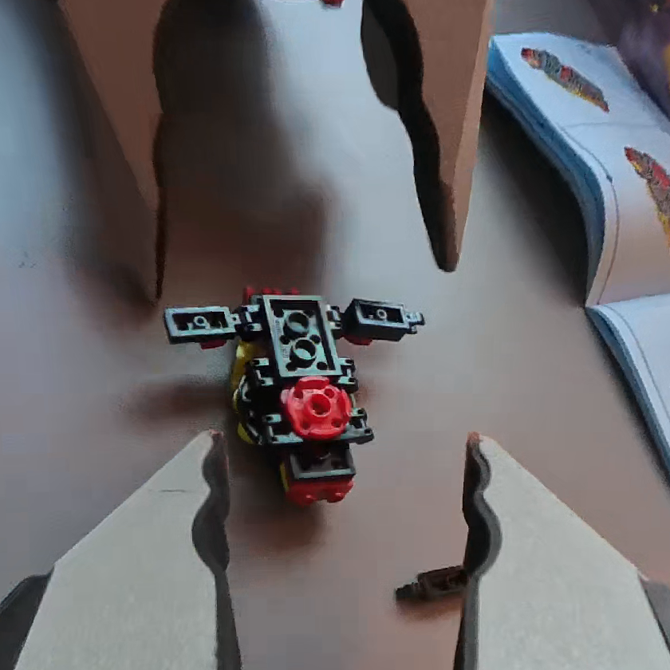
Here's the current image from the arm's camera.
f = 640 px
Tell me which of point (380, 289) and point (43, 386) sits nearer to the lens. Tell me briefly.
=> Looks like point (43, 386).
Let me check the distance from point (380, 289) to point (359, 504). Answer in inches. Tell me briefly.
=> About 2.9 inches apart.
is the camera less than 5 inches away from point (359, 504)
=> no
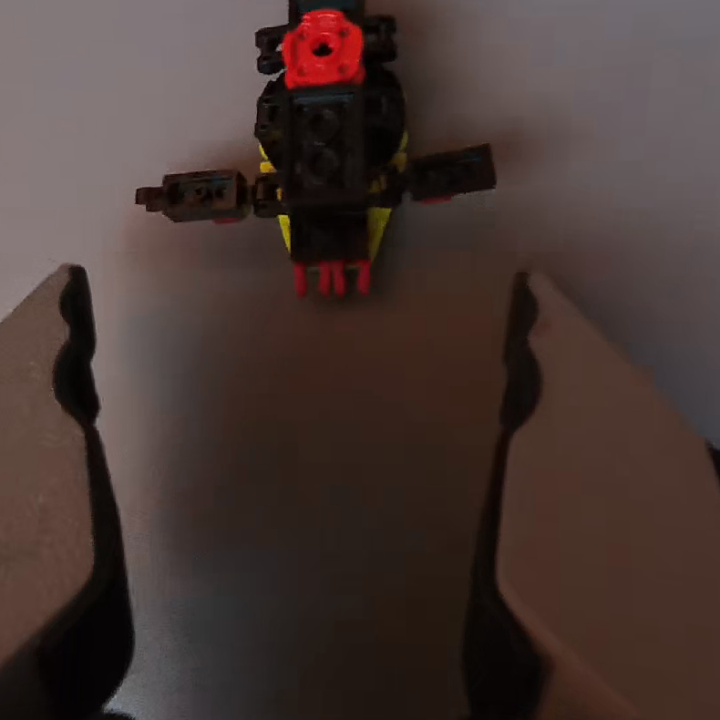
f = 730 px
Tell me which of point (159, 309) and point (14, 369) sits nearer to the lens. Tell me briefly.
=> Looks like point (14, 369).
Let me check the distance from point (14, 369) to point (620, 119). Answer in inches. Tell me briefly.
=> About 5.2 inches apart.
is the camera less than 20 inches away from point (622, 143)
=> yes
